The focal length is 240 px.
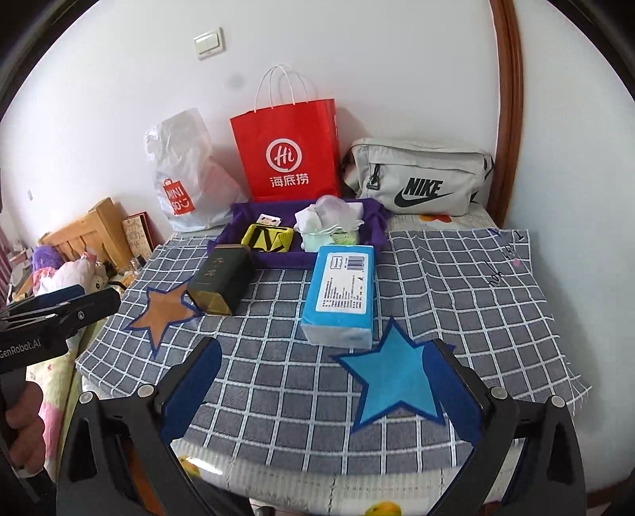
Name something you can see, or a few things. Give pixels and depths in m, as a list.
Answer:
- blue pack (342, 293): 0.324 m

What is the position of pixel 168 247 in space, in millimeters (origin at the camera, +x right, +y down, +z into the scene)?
(-423, -63, 571)

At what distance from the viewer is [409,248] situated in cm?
45.7

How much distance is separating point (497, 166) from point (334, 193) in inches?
20.09

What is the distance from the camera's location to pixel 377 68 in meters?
0.446

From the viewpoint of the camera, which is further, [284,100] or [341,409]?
[284,100]

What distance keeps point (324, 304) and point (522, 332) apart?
31.9 centimetres

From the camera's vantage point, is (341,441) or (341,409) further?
(341,409)

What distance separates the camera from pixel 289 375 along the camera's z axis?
299 mm

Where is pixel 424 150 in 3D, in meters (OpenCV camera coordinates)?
(0.230, -0.272, 0.474)

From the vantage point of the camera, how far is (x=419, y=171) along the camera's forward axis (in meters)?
0.490

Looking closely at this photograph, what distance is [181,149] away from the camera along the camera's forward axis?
44.2cm

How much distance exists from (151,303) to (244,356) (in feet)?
0.893

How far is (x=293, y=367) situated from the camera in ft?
1.006

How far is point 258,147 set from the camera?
50.8cm

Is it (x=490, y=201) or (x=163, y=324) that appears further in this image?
(x=490, y=201)

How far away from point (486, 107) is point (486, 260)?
455 millimetres

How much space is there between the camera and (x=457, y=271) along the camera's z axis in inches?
15.85
